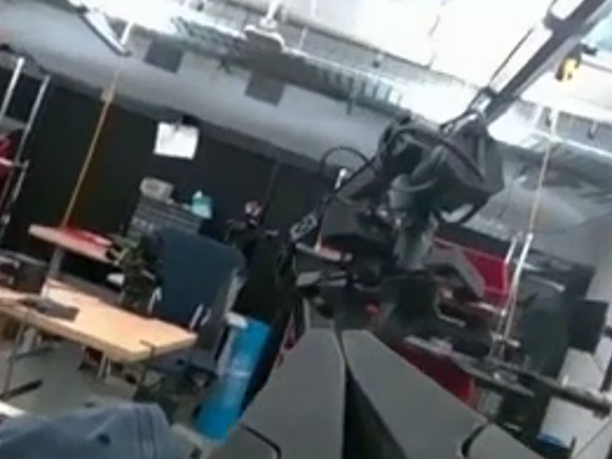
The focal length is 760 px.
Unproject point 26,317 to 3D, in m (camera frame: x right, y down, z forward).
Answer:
(-0.773, 0.243, 2.061)

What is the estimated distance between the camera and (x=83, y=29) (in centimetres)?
537.1

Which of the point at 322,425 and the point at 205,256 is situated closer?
the point at 322,425

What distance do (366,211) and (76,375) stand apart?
8.368ft

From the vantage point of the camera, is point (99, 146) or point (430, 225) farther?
point (99, 146)

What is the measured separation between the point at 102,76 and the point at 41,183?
34.47 inches

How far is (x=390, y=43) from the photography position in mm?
4666

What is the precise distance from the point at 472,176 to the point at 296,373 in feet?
1.979

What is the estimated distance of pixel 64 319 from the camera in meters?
2.130

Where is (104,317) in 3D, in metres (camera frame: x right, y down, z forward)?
(-0.654, 0.284, 2.424)

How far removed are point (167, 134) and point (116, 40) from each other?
0.794m

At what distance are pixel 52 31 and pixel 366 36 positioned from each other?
2.309 meters

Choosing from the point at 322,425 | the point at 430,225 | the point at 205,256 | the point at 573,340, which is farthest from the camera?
the point at 573,340

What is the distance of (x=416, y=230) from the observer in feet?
2.284

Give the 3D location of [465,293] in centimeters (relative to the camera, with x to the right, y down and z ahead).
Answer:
(13.7, 5.6, 66.4)

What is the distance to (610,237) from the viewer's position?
5042 mm

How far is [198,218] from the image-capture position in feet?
16.967

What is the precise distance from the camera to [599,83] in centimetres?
453.2

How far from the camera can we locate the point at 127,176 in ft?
17.118

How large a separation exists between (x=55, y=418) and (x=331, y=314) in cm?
26.7

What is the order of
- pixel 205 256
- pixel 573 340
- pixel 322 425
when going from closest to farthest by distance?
pixel 322 425 < pixel 205 256 < pixel 573 340

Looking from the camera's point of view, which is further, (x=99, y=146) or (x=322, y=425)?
(x=99, y=146)

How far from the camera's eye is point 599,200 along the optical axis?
5.099m
